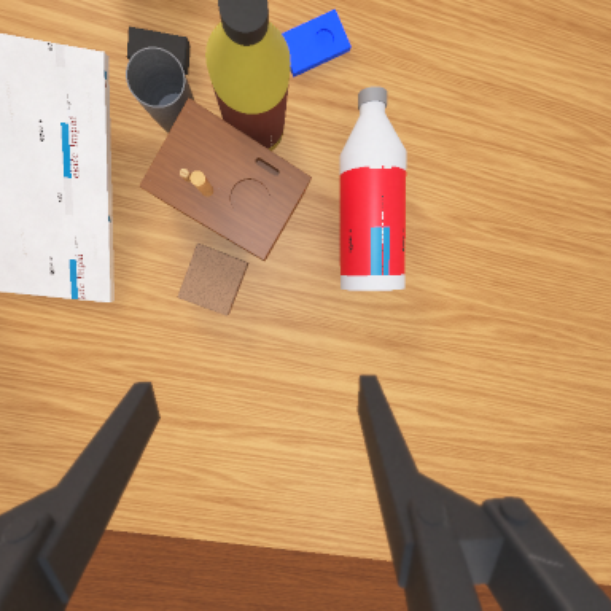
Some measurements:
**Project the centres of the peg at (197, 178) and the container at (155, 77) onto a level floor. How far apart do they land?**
4.0 in

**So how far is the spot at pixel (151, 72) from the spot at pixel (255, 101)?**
5.5 in

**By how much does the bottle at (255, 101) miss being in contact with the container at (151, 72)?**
1.0 in

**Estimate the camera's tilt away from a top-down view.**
8°

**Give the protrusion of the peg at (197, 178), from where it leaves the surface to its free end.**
1.7 in

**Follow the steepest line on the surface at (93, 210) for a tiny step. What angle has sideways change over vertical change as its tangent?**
79°

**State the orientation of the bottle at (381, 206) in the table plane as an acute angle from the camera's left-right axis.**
89°

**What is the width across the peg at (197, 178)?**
0.5 in

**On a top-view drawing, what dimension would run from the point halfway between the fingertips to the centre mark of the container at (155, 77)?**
8.8 in

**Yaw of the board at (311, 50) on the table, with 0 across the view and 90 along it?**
26°

